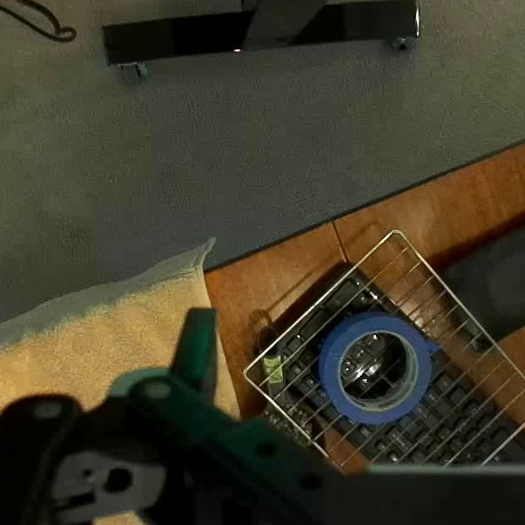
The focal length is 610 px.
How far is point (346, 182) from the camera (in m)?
1.420
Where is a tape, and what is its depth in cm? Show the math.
Position in the image: (383, 409)
Edge pixels: (321, 349), (426, 387)
Size in the image = √((426 - 321)² + (387 - 349)²) = 112 px
True size ≈ 10.9 cm
Depth = focal length × true size / size in the image = 610 × 10.9 / 112 = 59.4 cm
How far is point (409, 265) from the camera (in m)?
0.637
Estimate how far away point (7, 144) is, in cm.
134.1
